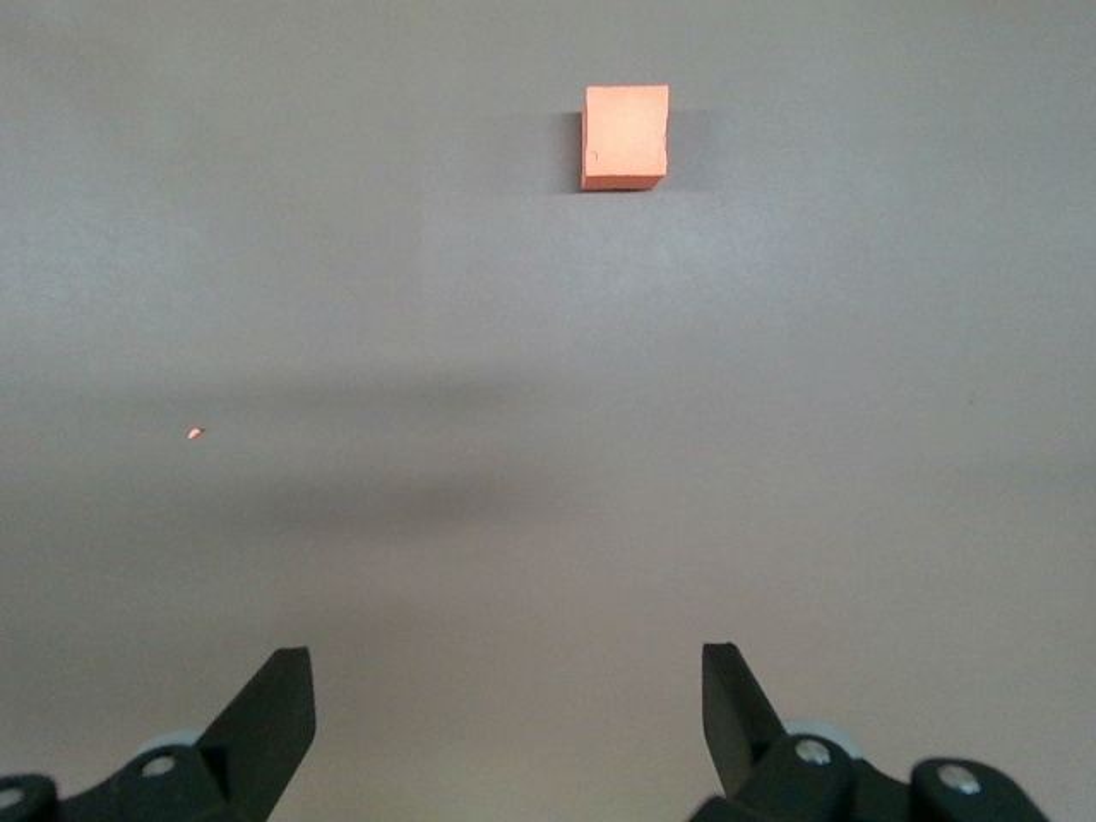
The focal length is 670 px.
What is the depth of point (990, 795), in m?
0.091
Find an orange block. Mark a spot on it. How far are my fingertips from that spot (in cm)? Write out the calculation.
Where the fingertips would meet: at (508, 654), depth ≈ 16.4 cm
Orange block: at (625, 119), depth ≈ 49.4 cm
Forward = object depth − fingertip depth = 49.4 − 16.4 = 33.0 cm
Right of the fingertips ≈ 6.6 cm
Down from the fingertips ≈ -28.0 cm
Straight-line distance = √(forward² + right² + down²) = √(33.0² + 6.6² + (-28.0)²) = 43.8 cm
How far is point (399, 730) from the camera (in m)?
0.619
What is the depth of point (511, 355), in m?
0.558
